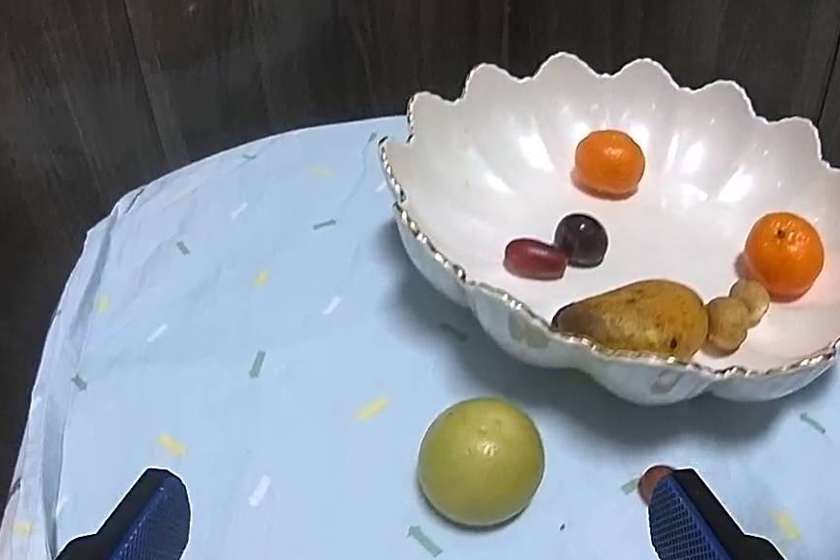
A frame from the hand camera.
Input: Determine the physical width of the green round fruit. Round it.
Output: 4 cm.
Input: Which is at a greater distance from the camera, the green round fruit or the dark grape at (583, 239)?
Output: The dark grape.
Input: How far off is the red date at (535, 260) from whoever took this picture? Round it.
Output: 30 cm.
